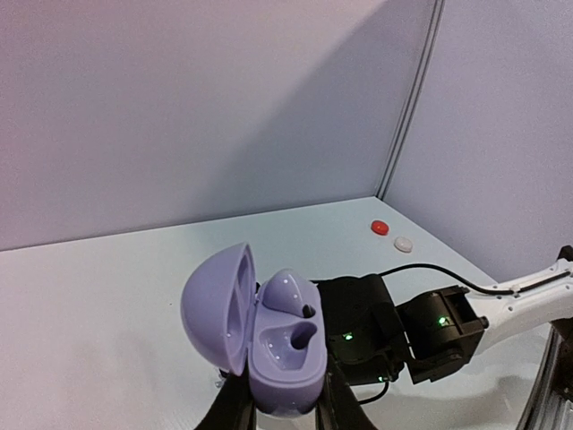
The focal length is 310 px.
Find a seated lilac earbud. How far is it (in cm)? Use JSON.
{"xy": [285, 290], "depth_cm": 8.8}
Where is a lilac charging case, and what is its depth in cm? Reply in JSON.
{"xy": [234, 331], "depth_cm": 7.1}
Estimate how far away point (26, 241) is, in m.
0.43
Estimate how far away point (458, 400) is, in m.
0.35
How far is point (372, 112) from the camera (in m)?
0.80
